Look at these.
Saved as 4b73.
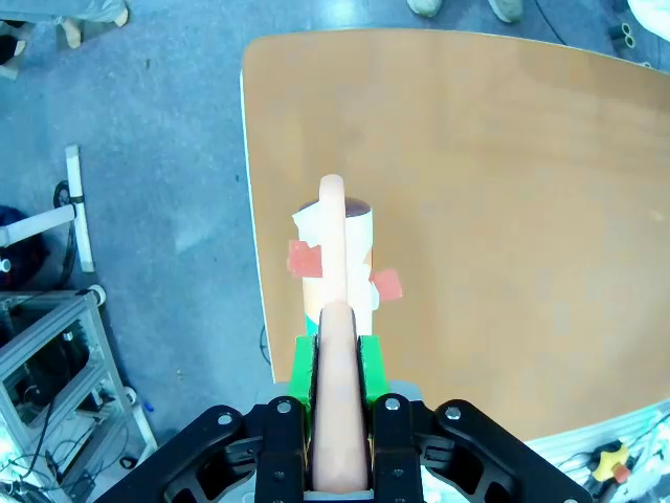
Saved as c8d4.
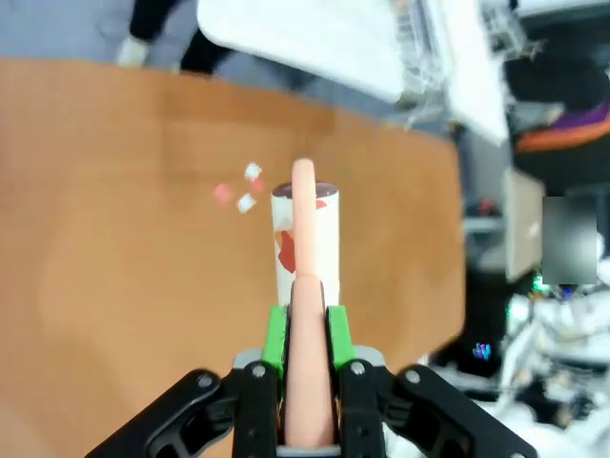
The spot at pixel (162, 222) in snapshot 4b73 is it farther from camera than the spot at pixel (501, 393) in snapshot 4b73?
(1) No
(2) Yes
(2)

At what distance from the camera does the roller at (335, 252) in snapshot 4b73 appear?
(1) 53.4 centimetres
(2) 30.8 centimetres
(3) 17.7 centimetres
(3)

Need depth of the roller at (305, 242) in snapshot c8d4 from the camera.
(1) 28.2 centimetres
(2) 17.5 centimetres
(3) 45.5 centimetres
(2)

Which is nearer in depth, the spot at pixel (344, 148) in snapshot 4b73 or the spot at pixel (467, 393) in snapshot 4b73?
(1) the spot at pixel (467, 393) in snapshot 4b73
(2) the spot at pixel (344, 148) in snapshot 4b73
(2)

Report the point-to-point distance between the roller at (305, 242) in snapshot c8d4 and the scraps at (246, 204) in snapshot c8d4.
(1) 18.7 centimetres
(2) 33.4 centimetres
(2)

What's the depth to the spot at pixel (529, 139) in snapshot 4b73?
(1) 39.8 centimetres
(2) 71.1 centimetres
(1)

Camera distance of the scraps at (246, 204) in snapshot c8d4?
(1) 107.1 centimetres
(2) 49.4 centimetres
(2)

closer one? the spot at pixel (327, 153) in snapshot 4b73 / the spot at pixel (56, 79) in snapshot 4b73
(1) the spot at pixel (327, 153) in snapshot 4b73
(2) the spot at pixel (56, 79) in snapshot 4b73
(1)

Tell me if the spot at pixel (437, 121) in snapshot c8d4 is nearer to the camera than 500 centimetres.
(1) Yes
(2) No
(1)

